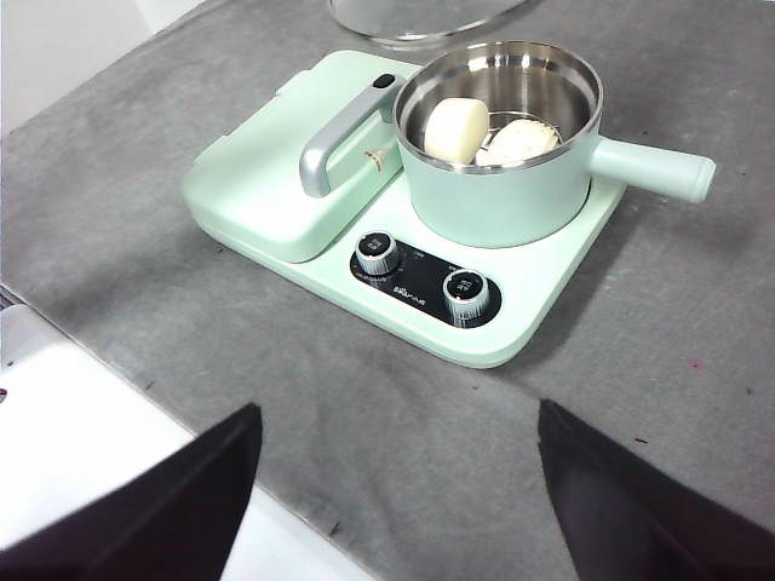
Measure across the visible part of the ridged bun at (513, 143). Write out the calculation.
True size ≈ 6.6 cm
Edge pixels: (475, 160), (553, 126)
Size in pixels = sqrt((553 - 475)^2 + (160 - 126)^2) = 85 px
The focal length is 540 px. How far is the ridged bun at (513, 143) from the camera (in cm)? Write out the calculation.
Depth = focal length * true size / size in pixels = 540 * 6.6 / 85 = 41.9 cm
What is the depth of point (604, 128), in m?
0.590
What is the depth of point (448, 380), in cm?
43.5
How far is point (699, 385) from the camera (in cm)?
40.1
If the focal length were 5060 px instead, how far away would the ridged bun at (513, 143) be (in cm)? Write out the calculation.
Depth = focal length * true size / size in pixels = 5060 * 6.6 / 85 = 392.9 cm
